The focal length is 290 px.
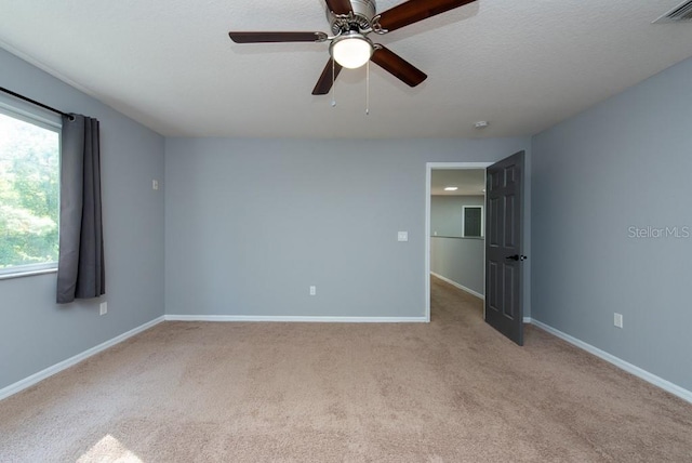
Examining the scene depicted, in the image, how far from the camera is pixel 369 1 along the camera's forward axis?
139 centimetres

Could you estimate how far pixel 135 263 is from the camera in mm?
3287

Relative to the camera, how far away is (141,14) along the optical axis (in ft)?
5.45

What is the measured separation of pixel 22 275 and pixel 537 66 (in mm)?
4023

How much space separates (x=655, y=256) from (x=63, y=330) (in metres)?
4.79

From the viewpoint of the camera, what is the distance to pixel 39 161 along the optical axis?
2299 millimetres

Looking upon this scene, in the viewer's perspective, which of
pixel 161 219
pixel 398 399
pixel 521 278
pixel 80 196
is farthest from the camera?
pixel 161 219

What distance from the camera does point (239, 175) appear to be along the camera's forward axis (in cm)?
382

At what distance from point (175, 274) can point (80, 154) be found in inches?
71.7

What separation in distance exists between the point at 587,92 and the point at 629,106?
0.34 meters

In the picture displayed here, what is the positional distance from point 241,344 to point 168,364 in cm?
66

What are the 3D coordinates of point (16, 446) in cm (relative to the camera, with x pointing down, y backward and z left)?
(116, -159, 178)

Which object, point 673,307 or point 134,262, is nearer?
point 673,307

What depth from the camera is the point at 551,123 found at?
10.8 ft

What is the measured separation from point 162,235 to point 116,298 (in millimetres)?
985

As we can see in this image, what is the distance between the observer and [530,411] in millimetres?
1915

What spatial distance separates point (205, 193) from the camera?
3820mm

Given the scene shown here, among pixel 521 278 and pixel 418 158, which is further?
pixel 418 158

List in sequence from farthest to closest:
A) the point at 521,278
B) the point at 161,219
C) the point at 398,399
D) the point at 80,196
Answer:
the point at 161,219 > the point at 521,278 > the point at 80,196 > the point at 398,399

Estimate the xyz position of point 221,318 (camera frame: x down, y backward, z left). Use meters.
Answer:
(1.12, -3.80, 1.61)

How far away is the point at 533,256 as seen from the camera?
366 cm

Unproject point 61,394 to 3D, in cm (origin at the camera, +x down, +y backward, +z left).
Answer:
(115, -208, 201)

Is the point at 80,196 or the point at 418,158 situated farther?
the point at 418,158
